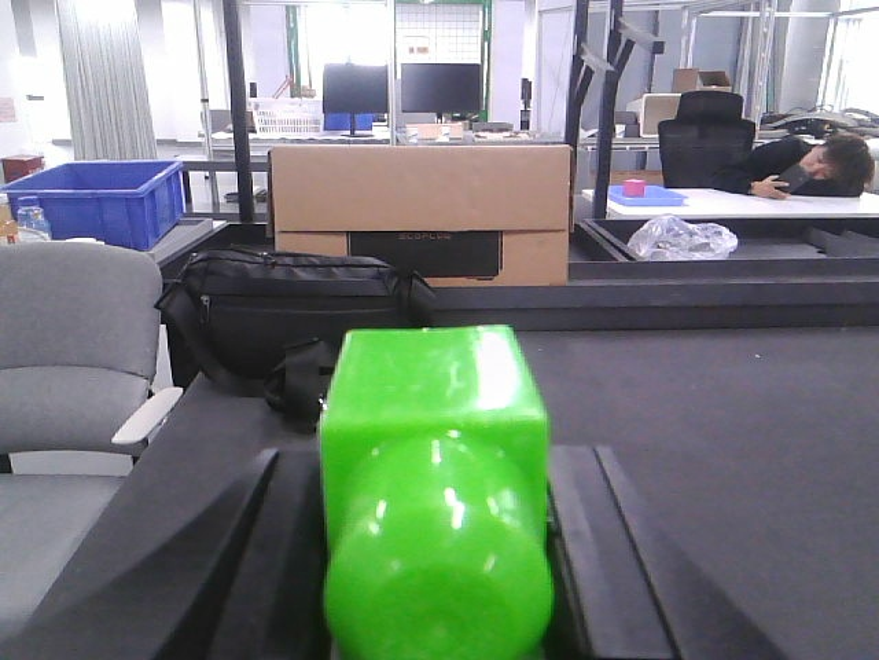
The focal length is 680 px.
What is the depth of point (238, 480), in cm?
9.6
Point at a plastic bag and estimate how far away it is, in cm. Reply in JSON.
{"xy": [664, 239], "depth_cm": 174.4}
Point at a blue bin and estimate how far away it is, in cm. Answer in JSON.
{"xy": [117, 202], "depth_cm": 147.9}
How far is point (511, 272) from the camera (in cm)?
103.6
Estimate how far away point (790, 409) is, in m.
0.806
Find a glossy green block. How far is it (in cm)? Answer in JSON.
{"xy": [434, 426], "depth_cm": 8.5}
